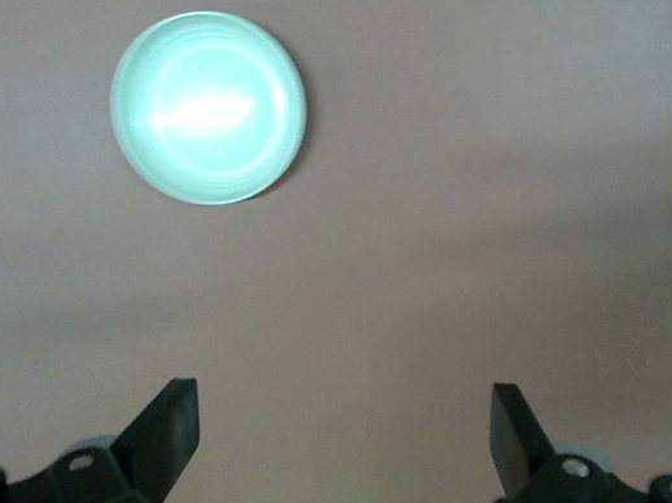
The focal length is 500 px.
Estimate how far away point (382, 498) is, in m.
0.642
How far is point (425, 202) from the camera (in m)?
0.572
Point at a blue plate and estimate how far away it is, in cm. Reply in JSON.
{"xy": [208, 105], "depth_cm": 54.2}
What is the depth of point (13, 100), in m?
0.544
